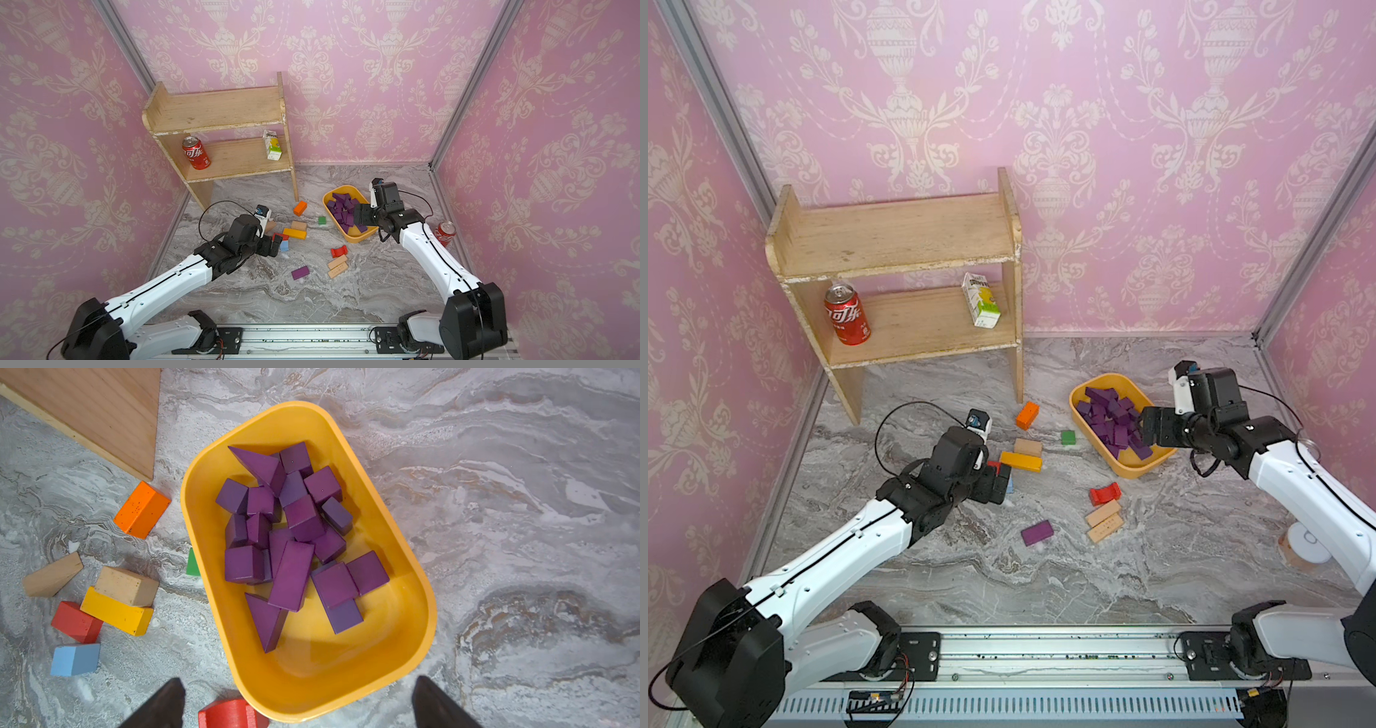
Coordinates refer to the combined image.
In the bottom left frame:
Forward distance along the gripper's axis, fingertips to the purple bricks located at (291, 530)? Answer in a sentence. Counting only the direction the gripper points, the purple bricks located at (291, 530) is ahead of the jaw tips by 0.159 meters.
